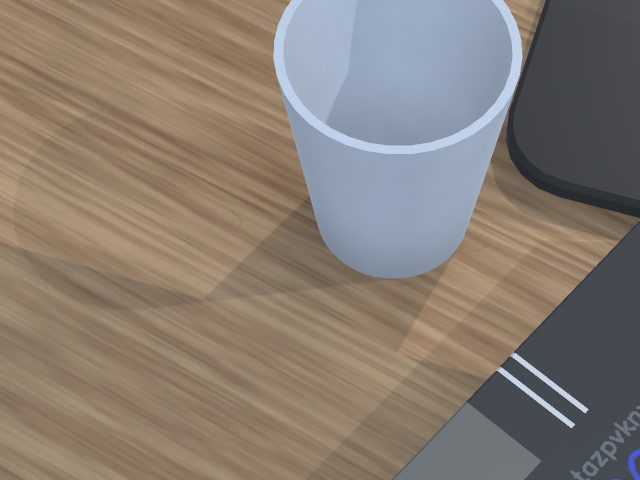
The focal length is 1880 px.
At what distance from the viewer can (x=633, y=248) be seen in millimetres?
577

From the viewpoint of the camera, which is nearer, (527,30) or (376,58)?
(376,58)

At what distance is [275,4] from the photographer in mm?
705

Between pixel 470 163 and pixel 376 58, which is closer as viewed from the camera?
pixel 470 163

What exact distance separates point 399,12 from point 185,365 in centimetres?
13.7

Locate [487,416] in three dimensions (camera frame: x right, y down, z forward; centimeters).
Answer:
(4.9, 5.1, 54.9)

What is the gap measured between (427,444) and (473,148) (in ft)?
0.302

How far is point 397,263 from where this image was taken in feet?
2.077

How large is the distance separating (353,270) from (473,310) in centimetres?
4.4

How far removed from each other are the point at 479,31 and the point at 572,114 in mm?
80

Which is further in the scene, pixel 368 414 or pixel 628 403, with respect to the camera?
pixel 368 414

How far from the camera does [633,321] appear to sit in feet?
1.851

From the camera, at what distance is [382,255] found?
628mm

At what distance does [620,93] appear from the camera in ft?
2.199

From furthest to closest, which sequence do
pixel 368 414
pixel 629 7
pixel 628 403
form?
pixel 629 7
pixel 368 414
pixel 628 403

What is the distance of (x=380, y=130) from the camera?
0.658 meters

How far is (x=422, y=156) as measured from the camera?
56.0 cm

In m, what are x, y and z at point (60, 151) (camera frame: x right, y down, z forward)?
(-0.093, -0.032, 0.674)

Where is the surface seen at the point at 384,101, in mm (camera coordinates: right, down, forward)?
(22, -48, 647)

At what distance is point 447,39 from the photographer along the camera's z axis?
61.5 cm

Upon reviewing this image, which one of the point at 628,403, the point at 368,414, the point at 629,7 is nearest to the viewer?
the point at 628,403

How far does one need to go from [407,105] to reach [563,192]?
0.063 metres

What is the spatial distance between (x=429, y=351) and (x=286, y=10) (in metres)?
0.127
